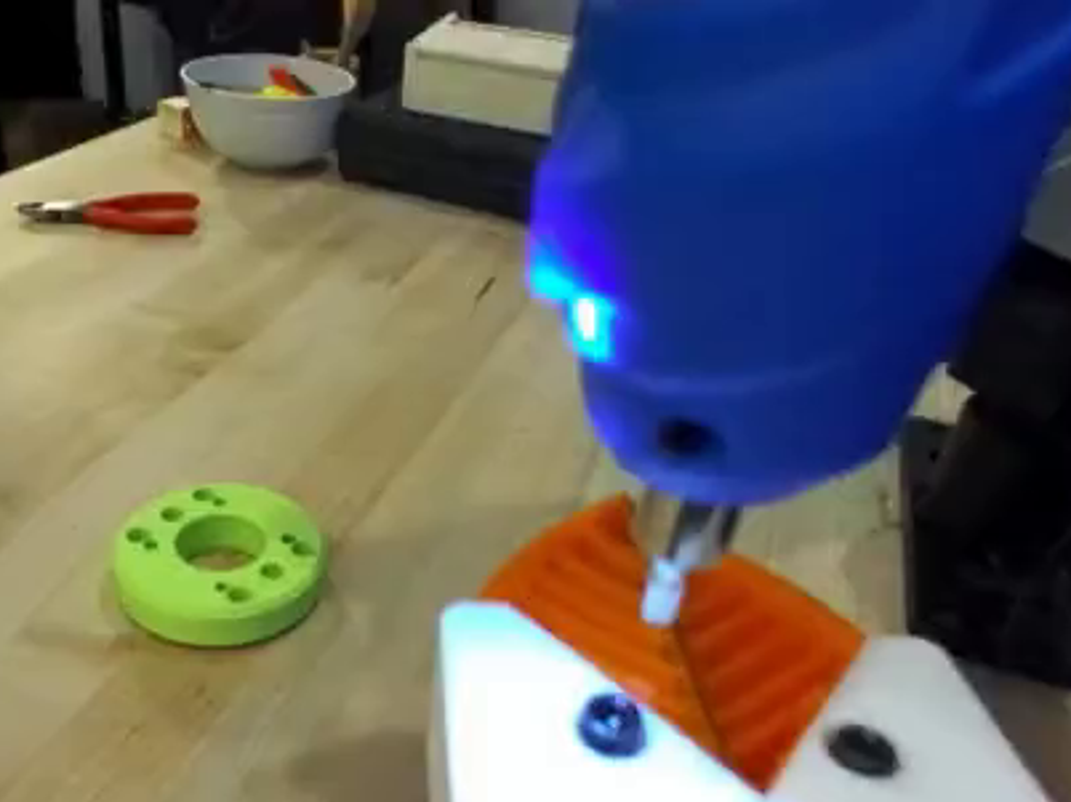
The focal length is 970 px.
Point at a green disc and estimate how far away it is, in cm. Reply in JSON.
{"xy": [222, 544], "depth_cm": 42.7}
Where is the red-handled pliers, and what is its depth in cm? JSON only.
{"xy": [139, 211], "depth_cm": 75.5}
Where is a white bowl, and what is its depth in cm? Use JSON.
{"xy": [270, 134], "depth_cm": 81.9}
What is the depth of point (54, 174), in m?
0.82
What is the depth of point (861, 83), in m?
0.08
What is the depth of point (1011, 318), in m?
0.39
